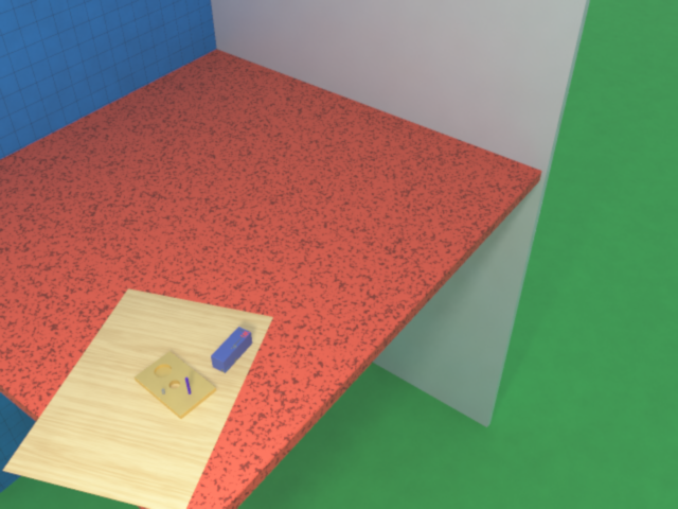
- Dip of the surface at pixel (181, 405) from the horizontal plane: 1°
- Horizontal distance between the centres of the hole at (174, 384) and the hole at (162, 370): 3.5 cm
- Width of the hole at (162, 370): 2.7 cm
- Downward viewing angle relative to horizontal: 42°
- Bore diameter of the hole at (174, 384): 1.7 cm
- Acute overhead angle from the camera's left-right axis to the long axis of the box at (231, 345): 59°
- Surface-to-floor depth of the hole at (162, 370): 0.7 cm
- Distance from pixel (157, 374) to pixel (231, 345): 12.4 cm
